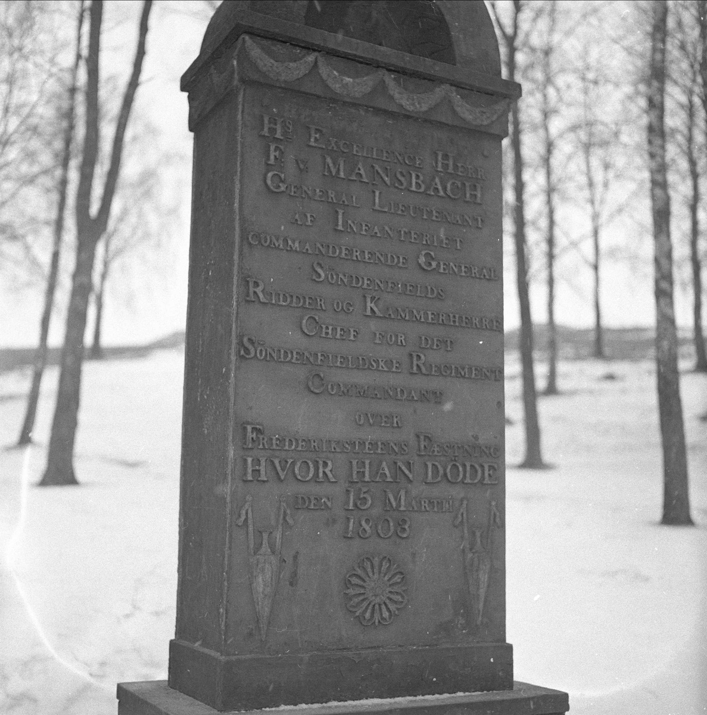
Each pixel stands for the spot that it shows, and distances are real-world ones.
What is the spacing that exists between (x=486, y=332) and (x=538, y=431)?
9.64 metres

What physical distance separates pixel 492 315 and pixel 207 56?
2.02 meters

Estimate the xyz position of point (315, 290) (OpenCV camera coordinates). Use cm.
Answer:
(-19, -33, 429)

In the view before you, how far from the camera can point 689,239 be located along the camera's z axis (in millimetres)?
15703

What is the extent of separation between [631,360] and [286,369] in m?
20.3

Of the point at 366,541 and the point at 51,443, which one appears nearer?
the point at 366,541

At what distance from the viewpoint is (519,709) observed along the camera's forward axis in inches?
168

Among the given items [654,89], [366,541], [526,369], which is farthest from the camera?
[526,369]

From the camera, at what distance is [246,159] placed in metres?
4.19

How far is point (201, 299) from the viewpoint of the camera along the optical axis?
14.8 ft

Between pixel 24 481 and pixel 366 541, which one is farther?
pixel 24 481

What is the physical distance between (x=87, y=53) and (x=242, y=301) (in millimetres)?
9752

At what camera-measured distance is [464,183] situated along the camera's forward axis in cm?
484

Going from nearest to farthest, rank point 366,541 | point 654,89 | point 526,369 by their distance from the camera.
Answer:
point 366,541
point 654,89
point 526,369

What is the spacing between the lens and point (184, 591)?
4398mm

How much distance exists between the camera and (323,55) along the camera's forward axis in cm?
440

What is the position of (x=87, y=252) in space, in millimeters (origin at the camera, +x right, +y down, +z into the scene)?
(-3593, -1422, 11945)

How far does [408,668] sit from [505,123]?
2.98 metres

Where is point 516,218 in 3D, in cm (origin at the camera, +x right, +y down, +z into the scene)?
(269, -228, 1457)

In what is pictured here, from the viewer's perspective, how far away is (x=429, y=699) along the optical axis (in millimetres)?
4109

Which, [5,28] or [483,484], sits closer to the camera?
[483,484]

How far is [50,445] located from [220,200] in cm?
825

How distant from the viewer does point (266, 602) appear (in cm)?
393
